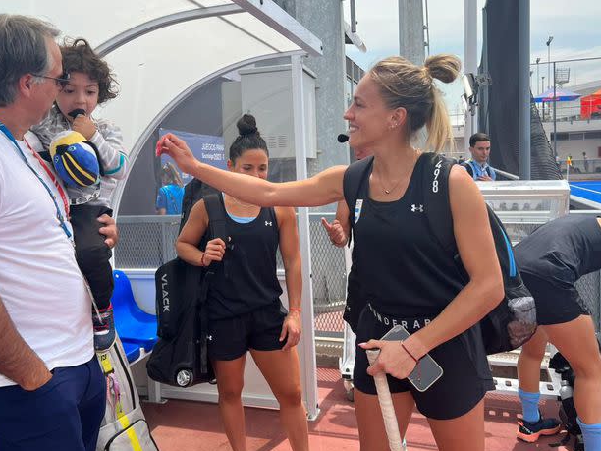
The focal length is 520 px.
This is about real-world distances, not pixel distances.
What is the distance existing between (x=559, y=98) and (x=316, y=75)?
47822mm

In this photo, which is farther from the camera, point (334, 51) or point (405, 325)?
point (334, 51)

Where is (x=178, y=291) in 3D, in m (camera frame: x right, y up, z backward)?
(-0.65, -0.35, -2.78)

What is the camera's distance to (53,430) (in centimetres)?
150

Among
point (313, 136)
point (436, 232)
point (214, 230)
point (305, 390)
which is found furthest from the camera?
point (313, 136)

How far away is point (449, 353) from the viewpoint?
1.87m

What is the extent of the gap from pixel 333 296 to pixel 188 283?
275 centimetres

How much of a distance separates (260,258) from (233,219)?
0.26m

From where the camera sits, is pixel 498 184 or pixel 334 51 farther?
pixel 334 51

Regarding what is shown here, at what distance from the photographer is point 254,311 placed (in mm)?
2767

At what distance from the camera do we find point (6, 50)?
1384mm

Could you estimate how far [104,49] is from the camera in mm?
3413

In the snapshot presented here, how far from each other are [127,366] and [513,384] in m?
2.94

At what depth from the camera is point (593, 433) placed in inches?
124

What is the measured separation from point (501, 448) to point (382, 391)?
2.21 metres

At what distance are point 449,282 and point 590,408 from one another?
6.22ft

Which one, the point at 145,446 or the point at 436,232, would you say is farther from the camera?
the point at 145,446

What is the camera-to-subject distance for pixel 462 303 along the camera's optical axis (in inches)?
69.7

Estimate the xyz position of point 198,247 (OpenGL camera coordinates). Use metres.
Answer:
(-0.56, -0.12, -2.88)

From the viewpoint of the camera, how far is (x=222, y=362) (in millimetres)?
2753

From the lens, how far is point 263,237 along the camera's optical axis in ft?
9.19

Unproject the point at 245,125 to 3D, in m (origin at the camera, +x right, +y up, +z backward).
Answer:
(-0.30, 0.56, -2.87)

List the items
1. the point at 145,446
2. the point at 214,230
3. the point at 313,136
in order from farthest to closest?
the point at 313,136 > the point at 214,230 > the point at 145,446
